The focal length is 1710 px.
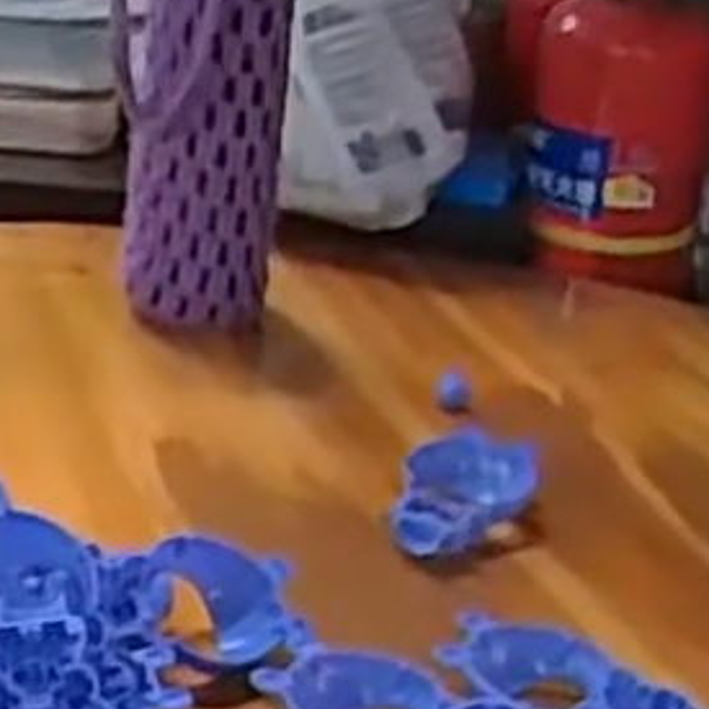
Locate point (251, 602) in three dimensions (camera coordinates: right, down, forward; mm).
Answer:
(-42, 101, 695)

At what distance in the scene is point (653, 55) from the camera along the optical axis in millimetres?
1250

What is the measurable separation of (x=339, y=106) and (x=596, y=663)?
637 millimetres

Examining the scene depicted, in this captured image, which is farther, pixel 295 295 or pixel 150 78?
pixel 295 295

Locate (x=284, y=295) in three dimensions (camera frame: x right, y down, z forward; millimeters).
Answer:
(-45, -37, 1099)

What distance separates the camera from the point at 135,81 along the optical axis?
998 mm

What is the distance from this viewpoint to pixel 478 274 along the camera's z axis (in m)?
1.320

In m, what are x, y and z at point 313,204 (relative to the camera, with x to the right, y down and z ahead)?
(-0.030, -0.106, 1.237)

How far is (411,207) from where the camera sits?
3.893ft

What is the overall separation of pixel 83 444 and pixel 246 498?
0.090 meters

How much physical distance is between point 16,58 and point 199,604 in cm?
67.8

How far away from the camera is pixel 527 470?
32.67 inches

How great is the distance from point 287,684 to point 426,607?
0.125 m

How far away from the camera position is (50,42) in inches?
49.22

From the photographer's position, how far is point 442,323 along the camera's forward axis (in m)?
1.078

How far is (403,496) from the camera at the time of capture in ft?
2.644

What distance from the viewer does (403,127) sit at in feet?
3.950

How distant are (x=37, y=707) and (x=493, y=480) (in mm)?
314

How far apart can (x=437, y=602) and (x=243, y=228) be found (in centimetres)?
33.9
